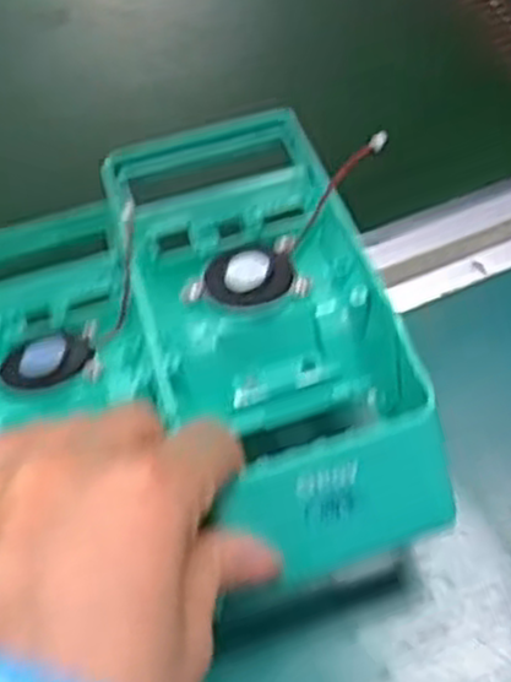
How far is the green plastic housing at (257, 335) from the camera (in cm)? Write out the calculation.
Edge pixels: (184, 131), (359, 580)
True span ≈ 17.5 cm
Span in the image = √((359 - 184)² + (580 - 131)²) = 482 px
Focal length ≈ 940 px
Distance from the camera = focal length · true span / span in the image = 940 · 17.5 / 482 = 34.1 cm
